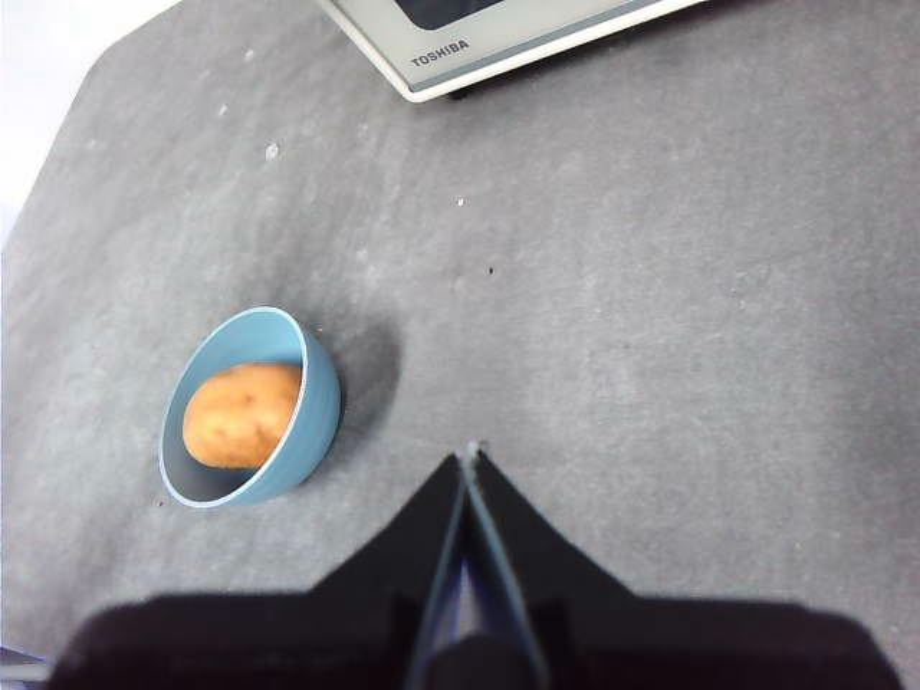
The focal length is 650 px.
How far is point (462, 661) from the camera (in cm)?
11.5
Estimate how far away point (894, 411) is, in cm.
24.3
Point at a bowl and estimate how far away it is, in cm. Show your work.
Location: (315, 411)
Opposite edges: (177, 501), (315, 338)
Span in the image = √((315 − 177)² + (501 − 338)²) = 214 px
Physical span ≈ 11.7 cm
Distance from the camera = focal length × physical span / span in the image = 650 × 11.7 / 214 = 35.5 cm
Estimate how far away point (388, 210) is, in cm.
45.2
